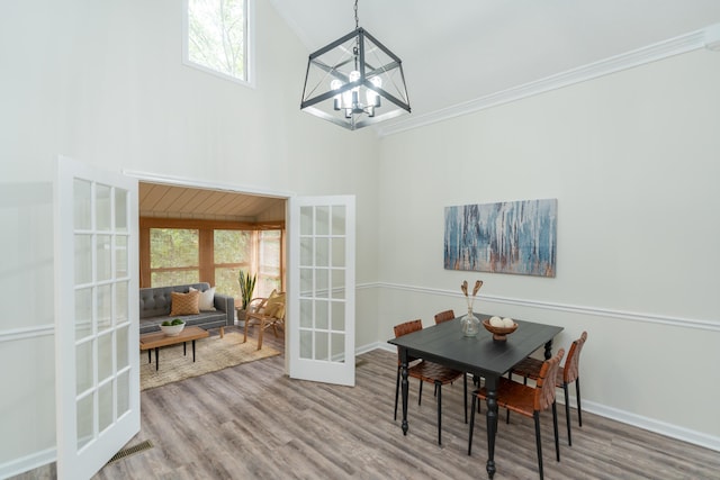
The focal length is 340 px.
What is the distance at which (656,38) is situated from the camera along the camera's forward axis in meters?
2.70

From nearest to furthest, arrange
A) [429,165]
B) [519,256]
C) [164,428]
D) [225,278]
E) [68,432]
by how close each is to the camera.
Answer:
[68,432] → [164,428] → [519,256] → [429,165] → [225,278]

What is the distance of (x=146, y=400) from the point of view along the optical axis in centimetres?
333

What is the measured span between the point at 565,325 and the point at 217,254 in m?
6.07

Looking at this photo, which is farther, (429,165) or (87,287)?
(429,165)

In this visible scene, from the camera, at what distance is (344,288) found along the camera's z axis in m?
4.00

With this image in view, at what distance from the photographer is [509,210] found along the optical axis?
3541 mm

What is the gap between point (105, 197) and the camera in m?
2.38

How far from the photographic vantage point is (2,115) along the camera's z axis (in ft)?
7.25

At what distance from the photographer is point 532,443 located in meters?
2.61

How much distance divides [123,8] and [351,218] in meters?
2.57

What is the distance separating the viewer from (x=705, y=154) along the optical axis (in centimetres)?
259

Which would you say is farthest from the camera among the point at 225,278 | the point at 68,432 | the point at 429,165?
the point at 225,278

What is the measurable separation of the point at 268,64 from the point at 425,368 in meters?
3.40

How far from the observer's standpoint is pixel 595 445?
2.58m

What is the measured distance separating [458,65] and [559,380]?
305 centimetres

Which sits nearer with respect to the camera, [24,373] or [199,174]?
[24,373]

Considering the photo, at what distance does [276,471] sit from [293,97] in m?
3.52

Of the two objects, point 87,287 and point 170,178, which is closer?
point 87,287

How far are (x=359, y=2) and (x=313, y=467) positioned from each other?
156 inches

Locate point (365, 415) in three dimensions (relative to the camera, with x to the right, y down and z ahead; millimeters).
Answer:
(45, 1559, 3031)

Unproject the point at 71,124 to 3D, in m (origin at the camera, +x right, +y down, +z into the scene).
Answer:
(-2.09, -0.84, 2.47)

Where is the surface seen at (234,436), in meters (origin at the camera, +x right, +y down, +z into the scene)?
(-1.00, 1.57, 2.72)
